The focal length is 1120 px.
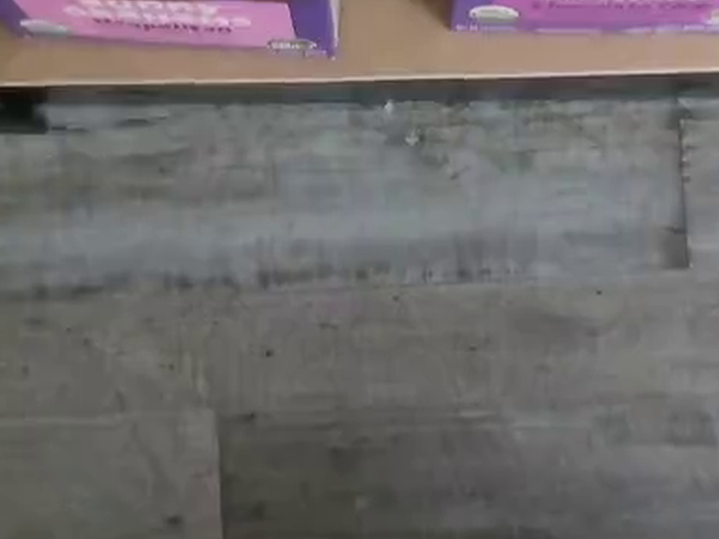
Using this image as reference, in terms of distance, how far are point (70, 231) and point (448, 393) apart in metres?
0.21

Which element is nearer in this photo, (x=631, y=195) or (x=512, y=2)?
(x=512, y=2)

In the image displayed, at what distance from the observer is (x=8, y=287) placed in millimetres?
575

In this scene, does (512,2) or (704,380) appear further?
(704,380)

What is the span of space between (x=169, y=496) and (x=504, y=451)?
0.549ft

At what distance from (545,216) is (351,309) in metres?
0.11

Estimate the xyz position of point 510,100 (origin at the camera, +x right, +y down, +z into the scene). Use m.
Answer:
(0.077, -0.086, 0.579)

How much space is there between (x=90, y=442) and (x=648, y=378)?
0.917ft

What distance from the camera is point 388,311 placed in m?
0.57

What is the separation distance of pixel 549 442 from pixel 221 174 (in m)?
0.21

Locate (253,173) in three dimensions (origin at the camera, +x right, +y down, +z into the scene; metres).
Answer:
(-0.053, -0.049, 0.578)

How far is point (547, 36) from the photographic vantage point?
50.7 centimetres

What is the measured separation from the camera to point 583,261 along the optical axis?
567 mm

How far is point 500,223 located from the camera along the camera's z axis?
57.1 cm

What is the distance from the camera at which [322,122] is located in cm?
58.1

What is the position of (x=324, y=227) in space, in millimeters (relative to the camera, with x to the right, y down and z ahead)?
(-17, -21, 573)

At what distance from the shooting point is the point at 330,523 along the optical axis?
21.81 inches

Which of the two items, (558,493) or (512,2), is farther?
(558,493)

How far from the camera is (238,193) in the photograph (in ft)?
1.89

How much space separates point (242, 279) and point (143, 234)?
55mm

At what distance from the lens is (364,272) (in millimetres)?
570
